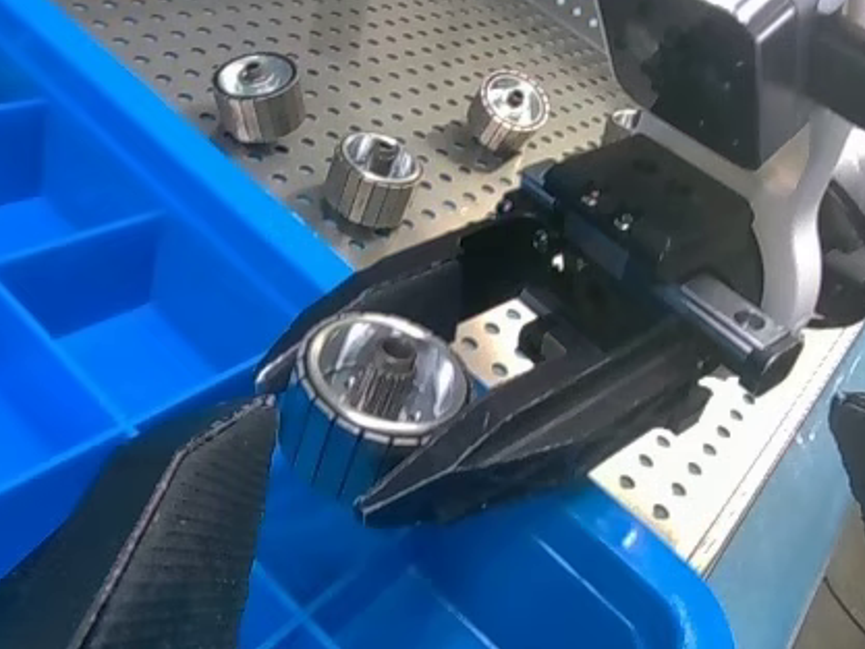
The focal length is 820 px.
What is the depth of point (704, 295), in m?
0.17
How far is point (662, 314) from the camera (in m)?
0.17
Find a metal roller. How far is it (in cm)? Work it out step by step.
Pixel: (374, 382)
Edges: (287, 456), (429, 332)
Size in the image = sqrt((429 - 287)**2 + (456 - 332)**2) = 189 px
Actual size ~ 3.7 cm
Depth = focal length * actual size / size in the image = 820 * 3.7 / 189 = 16.1 cm
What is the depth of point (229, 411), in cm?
9.3
